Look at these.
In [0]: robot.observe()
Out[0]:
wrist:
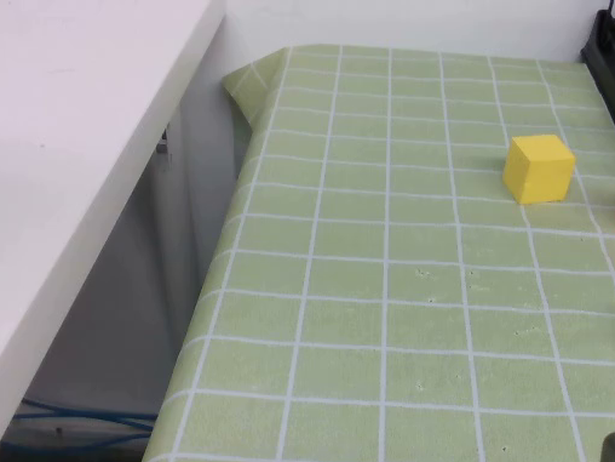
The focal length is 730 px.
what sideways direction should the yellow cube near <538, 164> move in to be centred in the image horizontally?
left
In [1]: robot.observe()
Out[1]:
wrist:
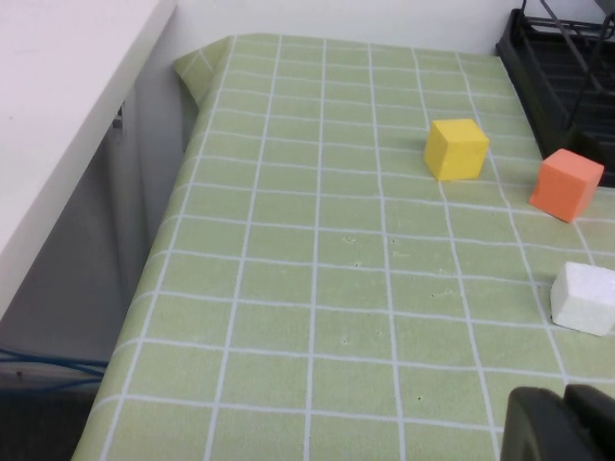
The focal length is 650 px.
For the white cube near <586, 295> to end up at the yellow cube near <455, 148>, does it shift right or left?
left
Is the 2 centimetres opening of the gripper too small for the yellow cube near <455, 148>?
Yes
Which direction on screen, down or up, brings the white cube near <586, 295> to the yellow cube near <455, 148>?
up
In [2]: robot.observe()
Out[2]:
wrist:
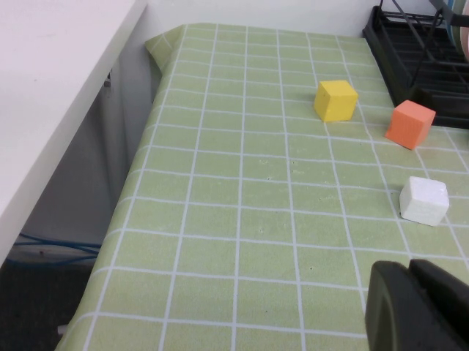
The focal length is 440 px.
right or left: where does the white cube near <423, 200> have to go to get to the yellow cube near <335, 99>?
left
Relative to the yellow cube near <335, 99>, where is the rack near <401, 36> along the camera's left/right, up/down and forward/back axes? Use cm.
15.4 right; 14.1 up; 20.4 forward
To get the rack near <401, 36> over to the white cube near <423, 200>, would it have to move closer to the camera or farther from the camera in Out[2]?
closer
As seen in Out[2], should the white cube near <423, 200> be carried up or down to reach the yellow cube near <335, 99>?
up
